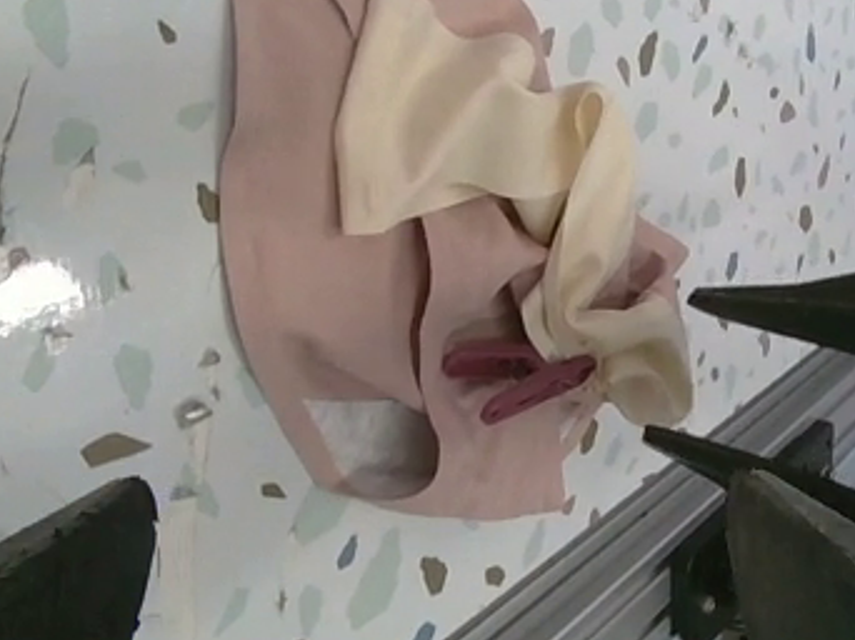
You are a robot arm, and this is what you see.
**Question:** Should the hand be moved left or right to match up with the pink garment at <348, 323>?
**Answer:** left

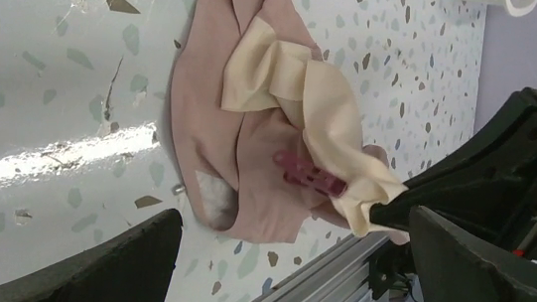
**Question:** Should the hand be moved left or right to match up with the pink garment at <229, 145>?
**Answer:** left

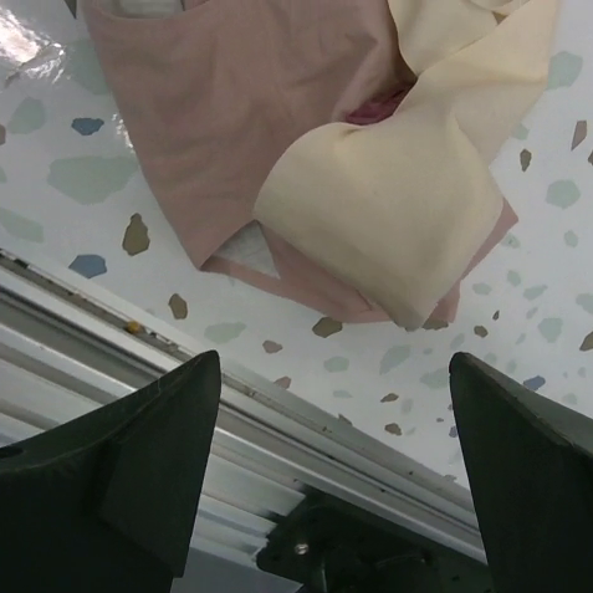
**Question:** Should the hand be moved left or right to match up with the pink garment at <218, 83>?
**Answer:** left

